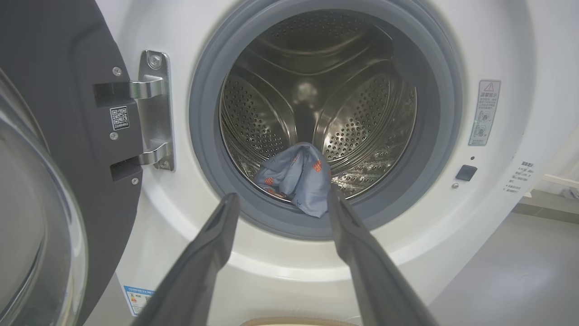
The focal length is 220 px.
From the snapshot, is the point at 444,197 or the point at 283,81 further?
the point at 283,81

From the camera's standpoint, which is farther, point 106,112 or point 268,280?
point 268,280

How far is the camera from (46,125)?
13.7 cm

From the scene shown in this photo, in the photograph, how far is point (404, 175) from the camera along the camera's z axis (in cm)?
31.9

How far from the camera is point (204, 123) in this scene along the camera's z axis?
0.248 metres

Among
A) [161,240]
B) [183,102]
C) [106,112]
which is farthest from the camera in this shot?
[161,240]

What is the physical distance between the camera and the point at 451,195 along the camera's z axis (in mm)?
304

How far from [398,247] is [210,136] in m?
0.326

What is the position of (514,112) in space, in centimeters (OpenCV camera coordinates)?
(25.9, -5.3, 24.2)

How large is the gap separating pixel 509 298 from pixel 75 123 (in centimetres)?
108.3

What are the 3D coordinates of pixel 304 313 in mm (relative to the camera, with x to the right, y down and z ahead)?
(27, 284, 399)

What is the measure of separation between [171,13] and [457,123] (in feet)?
1.067

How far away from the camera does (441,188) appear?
11.78 inches

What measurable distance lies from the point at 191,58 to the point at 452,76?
27.3cm

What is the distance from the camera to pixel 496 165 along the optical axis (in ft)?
0.892

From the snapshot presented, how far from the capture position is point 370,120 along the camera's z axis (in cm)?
59.5

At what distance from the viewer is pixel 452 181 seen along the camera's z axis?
294 millimetres

